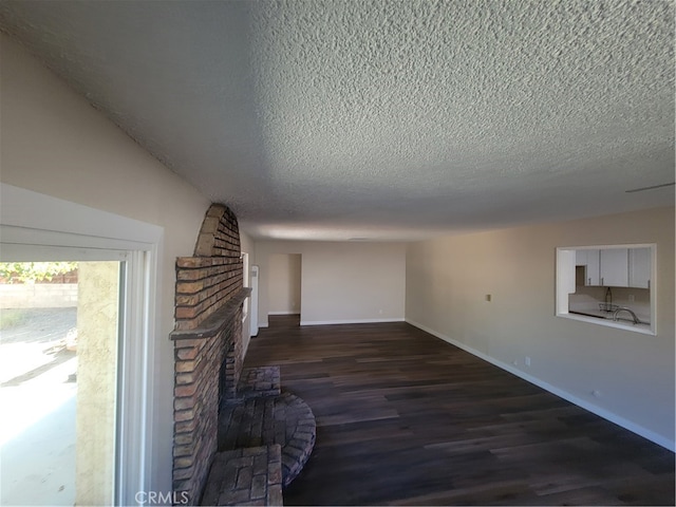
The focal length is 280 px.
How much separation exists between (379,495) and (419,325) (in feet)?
18.0

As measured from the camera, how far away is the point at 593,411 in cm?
323

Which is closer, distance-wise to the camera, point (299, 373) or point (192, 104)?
point (192, 104)

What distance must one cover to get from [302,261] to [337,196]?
18.3ft

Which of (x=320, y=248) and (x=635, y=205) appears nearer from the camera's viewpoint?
(x=635, y=205)

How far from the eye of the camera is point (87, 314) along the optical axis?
3.61 ft

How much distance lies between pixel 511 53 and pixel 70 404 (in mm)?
1852

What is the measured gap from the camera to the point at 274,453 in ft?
7.04

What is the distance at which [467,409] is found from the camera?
336cm

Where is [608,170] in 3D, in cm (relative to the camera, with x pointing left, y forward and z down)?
(-146, 150, -45)

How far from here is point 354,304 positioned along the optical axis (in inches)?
312

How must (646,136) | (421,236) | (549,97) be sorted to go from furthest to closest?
(421,236)
(646,136)
(549,97)

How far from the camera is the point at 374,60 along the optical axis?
0.66 metres

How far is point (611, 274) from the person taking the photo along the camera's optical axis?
3.72 meters

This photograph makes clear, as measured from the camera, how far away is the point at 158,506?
1339 mm

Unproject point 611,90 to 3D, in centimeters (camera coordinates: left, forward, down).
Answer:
(-77, 78, -46)

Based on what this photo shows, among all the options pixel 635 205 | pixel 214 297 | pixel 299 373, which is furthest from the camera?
pixel 299 373

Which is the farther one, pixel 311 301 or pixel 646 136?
pixel 311 301

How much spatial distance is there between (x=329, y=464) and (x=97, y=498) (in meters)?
1.81

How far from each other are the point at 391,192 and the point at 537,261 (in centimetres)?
319

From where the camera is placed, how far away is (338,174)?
1.60m

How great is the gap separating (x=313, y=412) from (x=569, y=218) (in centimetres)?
380

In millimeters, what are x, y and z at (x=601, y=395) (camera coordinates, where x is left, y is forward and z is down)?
(-2988, 3152, 1611)
